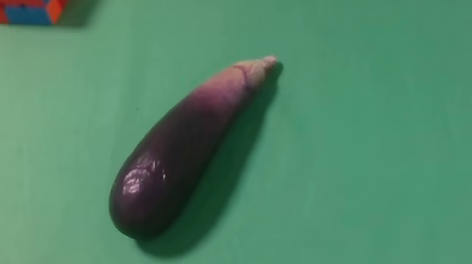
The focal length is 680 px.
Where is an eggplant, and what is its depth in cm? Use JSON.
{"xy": [180, 159], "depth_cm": 41.1}
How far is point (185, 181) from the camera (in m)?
0.41
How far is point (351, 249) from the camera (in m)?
0.40
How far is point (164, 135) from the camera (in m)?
0.42
